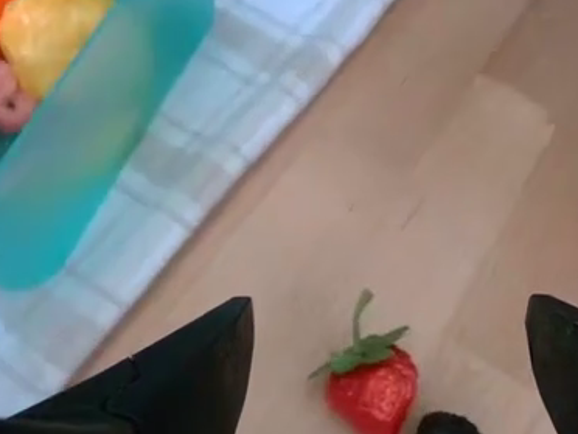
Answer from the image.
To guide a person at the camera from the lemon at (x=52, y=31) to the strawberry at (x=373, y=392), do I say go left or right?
right
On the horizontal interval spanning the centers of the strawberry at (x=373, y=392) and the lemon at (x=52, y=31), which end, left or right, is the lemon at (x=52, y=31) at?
left
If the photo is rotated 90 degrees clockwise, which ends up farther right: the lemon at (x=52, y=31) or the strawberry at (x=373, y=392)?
the lemon
